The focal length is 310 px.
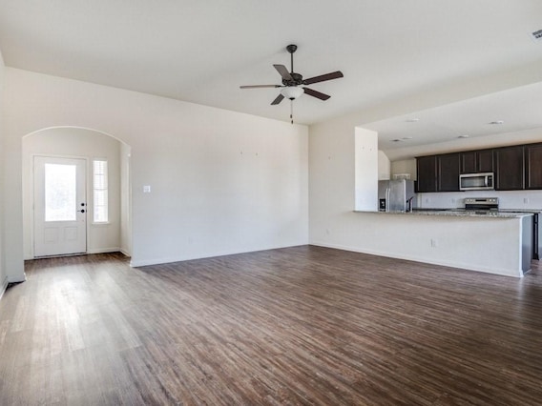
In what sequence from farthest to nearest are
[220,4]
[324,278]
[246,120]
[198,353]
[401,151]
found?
1. [401,151]
2. [246,120]
3. [324,278]
4. [220,4]
5. [198,353]

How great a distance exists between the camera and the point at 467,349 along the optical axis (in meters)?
2.49

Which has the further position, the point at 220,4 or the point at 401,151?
the point at 401,151

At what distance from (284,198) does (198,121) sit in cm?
274

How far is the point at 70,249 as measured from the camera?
656 centimetres

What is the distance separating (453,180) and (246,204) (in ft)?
18.6

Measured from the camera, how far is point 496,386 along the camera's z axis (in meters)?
1.99

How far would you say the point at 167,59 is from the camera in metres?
4.11

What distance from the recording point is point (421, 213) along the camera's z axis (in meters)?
5.75

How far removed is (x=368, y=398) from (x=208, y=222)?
4.84m

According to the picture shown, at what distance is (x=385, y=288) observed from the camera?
4.16 meters

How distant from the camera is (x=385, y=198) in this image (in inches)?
320

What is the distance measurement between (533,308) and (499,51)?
3.07m

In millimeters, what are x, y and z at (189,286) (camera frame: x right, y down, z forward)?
(-1124, 1149, 4248)

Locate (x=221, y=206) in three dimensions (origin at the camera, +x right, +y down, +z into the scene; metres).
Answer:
(-1.03, 0.07, 6.45)

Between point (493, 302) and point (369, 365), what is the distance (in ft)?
7.43

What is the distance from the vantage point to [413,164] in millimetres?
9477

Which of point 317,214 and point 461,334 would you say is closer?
point 461,334

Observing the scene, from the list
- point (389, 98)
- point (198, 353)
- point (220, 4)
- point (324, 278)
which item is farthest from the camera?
point (389, 98)

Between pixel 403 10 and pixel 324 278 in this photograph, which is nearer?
pixel 403 10

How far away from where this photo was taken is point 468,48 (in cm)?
380

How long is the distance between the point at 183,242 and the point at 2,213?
8.97ft

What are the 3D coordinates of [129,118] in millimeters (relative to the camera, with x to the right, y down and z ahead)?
(-2451, -1460, 5321)
